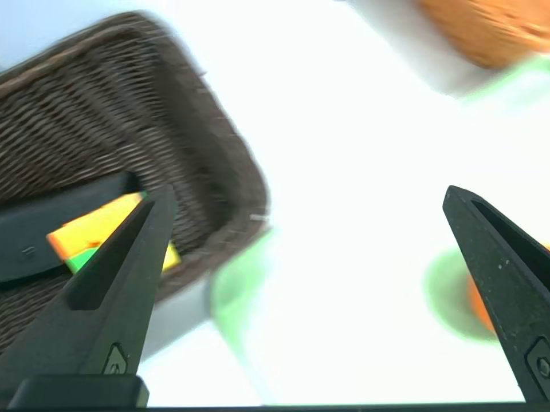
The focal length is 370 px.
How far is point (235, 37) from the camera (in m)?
0.387
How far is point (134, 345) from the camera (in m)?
0.085
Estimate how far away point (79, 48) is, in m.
0.260
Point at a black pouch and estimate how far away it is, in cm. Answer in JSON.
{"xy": [3, 240], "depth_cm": 28.1}
